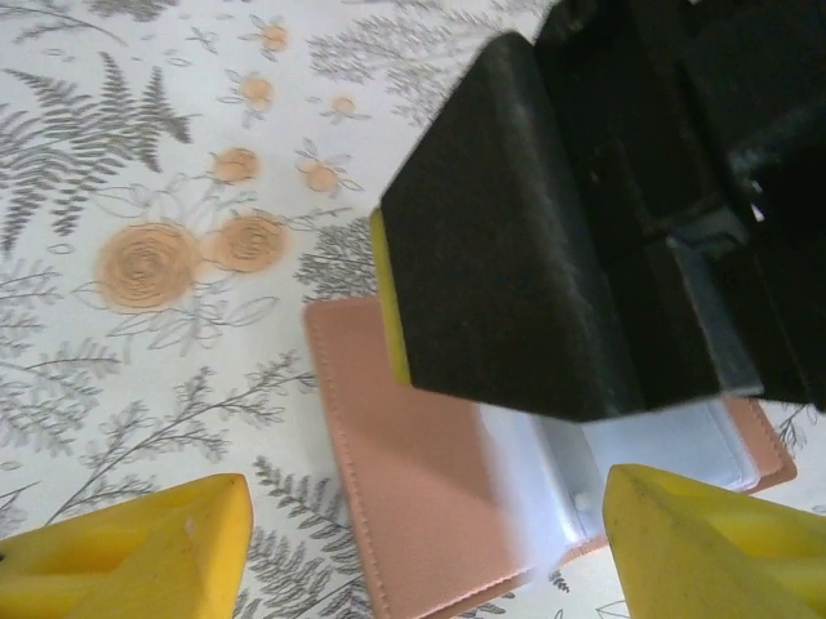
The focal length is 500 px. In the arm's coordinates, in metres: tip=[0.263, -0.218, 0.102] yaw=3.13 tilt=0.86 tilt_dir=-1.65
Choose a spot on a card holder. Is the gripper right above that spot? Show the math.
Card holder: pixel (386, 450)
Spot straight below the gripper: (409, 507)
Gap right in the picture ≈ -0.007 m
Gap up in the picture ≈ 0.017 m
Picture right, in the arm's axes = (cos(yaw), sin(yaw)) = (cos(3.13), sin(3.13)) = (-1.000, 0.012)
Picture up, in the arm's axes = (-sin(yaw), cos(yaw)) = (-0.012, -1.000)
Move = gap right × picture right + gap up × picture up = -0.007 × (-1.000, 0.012) + 0.017 × (-0.012, -1.000) = (0.007, -0.017) m
Target = tip + move = (0.263, -0.218) + (0.007, -0.017) = (0.270, -0.235) m
Length of the move = √(0.007² + (-0.017)²) = 0.018 m
Lined up (within 0.02 m)? 0.018 < 0.02, so yes
